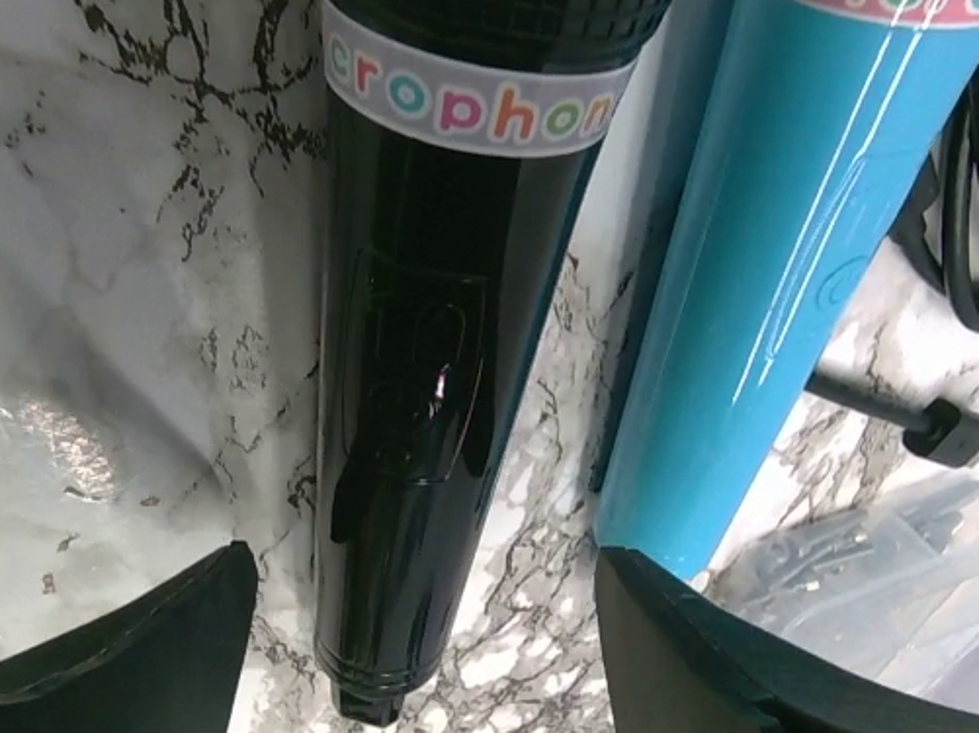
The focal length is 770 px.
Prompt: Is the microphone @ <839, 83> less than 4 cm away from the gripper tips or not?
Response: No.

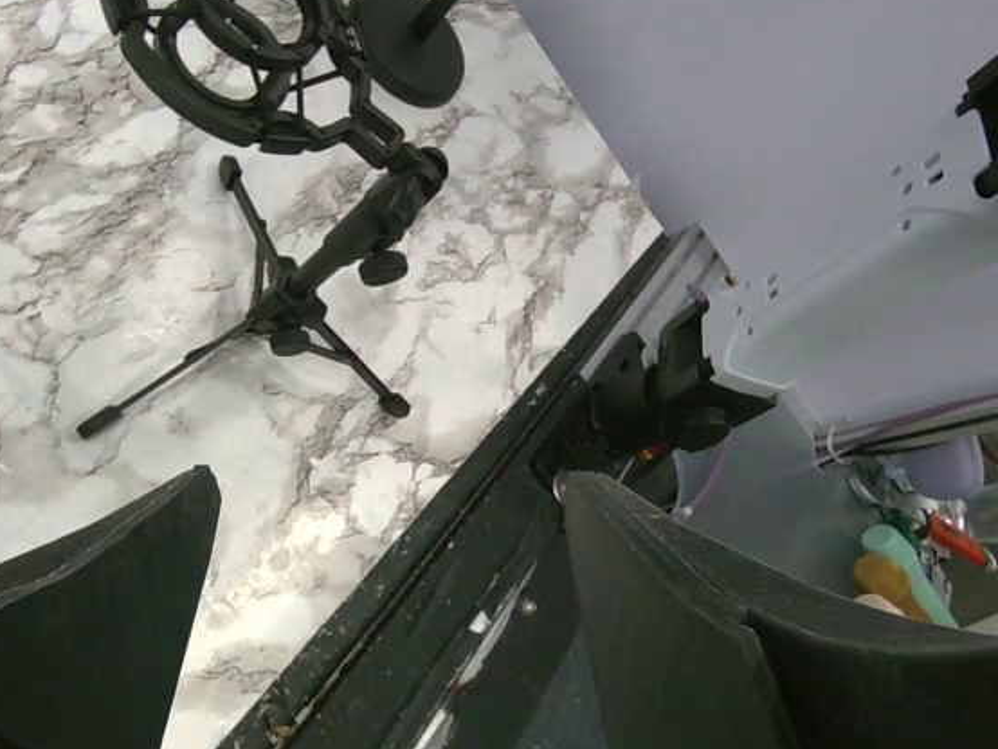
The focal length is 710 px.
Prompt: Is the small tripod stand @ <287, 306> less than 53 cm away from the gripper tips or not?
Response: Yes.

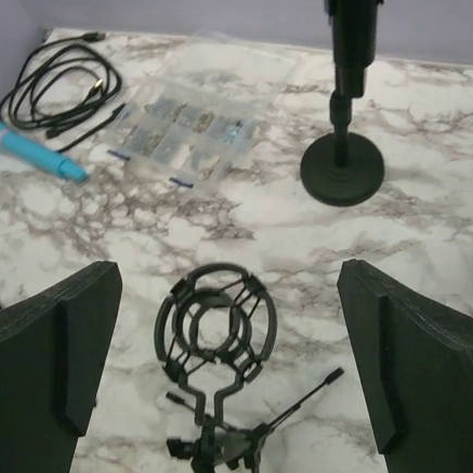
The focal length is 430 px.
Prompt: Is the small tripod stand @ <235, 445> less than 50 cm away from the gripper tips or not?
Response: Yes.

